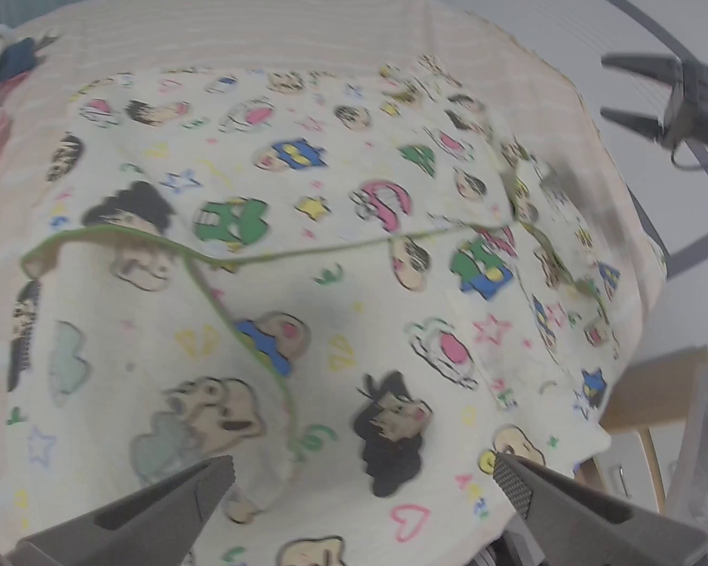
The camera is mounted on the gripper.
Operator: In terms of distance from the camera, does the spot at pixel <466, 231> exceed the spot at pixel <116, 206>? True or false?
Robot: true
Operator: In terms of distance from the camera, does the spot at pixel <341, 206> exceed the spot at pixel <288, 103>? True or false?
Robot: false
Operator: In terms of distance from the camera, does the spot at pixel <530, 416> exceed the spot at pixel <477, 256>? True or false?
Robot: false
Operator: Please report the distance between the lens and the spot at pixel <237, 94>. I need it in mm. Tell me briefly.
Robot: Somewhere near 234 mm.
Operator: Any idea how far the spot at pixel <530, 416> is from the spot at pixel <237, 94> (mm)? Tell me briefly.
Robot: Best guess: 362 mm.
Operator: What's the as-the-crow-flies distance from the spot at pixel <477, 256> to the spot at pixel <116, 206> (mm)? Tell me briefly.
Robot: Estimated: 245 mm.
